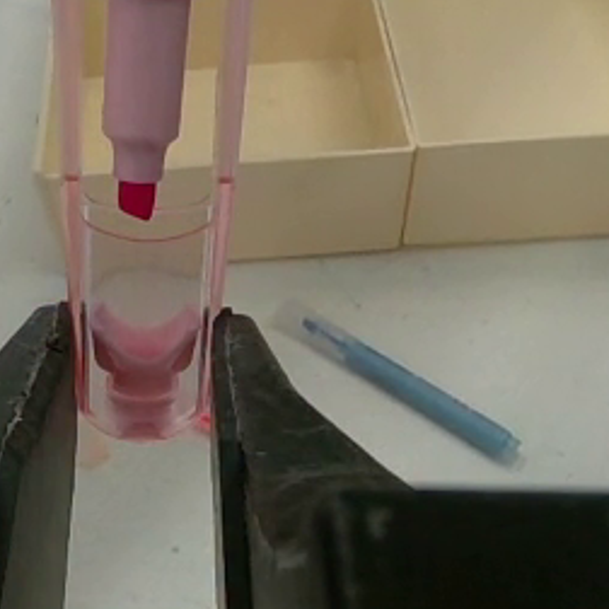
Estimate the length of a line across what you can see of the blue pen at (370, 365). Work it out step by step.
True size ≈ 12.0 cm
Opposite edges: (282, 312), (517, 455)
Size in pixels = √((517 - 282)² + (455 - 312)²) = 275 px
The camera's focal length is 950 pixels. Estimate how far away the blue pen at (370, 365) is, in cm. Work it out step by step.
Depth = focal length × true size / size in pixels = 950 × 12.0 / 275 = 41.5 cm
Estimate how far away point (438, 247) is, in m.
0.464
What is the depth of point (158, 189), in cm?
12.9
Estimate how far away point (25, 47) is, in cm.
59.2
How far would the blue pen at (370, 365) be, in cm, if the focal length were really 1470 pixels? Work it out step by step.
Depth = focal length × true size / size in pixels = 1470 × 12.0 / 275 = 64.1 cm
